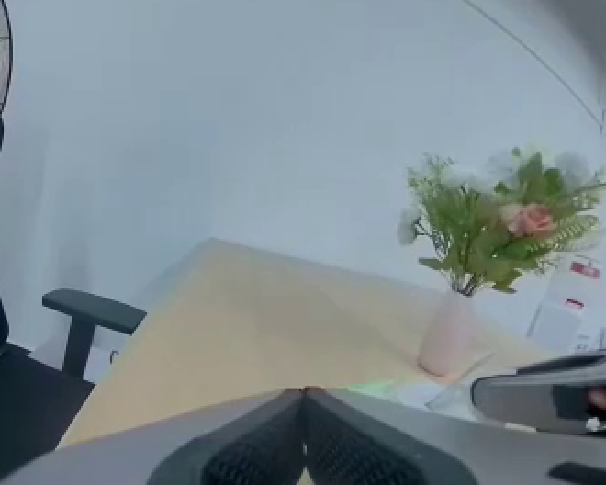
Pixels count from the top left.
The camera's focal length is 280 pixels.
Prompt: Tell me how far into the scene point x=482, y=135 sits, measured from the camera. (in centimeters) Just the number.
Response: 106.0

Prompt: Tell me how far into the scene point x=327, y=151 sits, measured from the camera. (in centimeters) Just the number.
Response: 94.3

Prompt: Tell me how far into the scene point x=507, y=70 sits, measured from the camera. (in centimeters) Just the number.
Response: 104.7

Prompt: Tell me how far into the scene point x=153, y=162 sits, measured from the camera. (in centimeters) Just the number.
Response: 83.9

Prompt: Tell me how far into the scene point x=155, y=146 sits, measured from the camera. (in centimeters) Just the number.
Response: 83.1

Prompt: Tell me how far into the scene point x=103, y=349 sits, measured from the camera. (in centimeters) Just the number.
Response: 87.6

